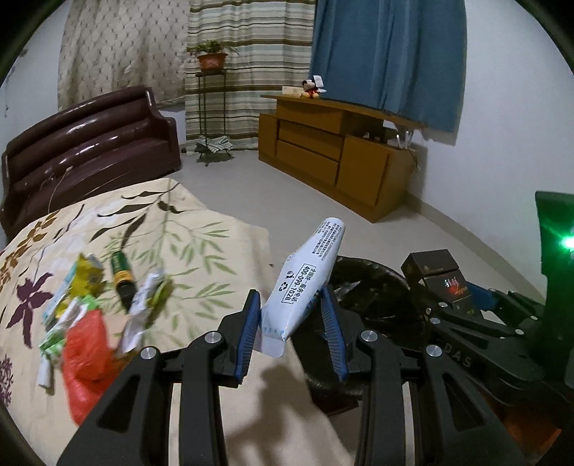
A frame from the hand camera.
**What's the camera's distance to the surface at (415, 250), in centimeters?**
It's roughly 121.0 centimeters from the lens.

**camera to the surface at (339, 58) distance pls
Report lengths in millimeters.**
Approximately 1441 millimeters.

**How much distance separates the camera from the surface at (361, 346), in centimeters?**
Depth: 7.3 centimeters.

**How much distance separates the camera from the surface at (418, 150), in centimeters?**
139.1 centimeters, roughly.

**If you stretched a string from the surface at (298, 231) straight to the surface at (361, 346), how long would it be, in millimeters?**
The distance is about 1199 millimeters.

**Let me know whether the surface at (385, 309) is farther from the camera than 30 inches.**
no

